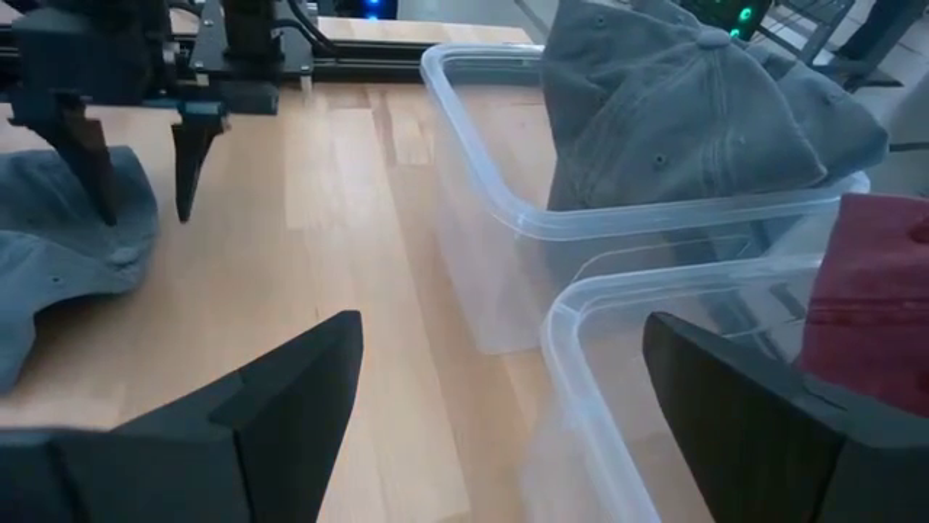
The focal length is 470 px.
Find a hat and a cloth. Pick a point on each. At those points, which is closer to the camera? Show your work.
Hat: at (865, 331), depth ≈ 19.2 cm
Cloth: at (694, 116), depth ≈ 25.7 cm
Depths: 19.2 < 25.7
Closer: hat
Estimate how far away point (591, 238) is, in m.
0.230
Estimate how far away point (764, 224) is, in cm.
26.1
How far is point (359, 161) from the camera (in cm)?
47.3
